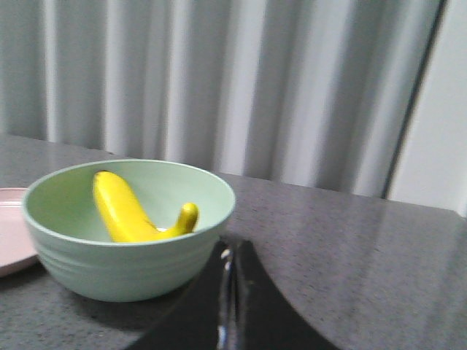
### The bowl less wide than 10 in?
yes

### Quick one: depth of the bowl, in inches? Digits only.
10.9

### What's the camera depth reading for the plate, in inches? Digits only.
15.2

